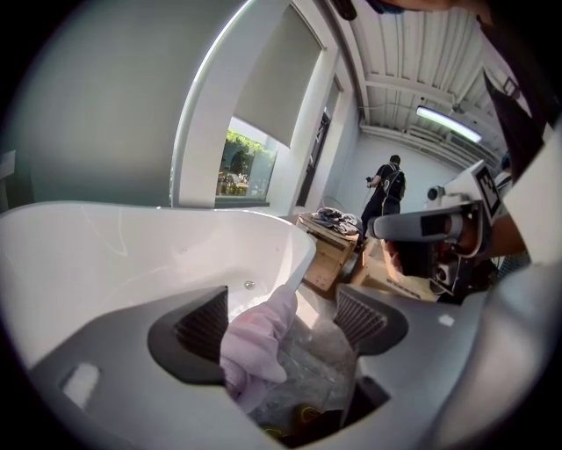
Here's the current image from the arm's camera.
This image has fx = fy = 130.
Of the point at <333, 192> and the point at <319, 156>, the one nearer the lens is the point at <319, 156>.
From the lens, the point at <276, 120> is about 940 millimeters away.
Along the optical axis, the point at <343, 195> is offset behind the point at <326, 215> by 2000 millimeters.
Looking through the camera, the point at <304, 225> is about 981 millimeters away.
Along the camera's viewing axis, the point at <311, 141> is 1143 millimeters out.
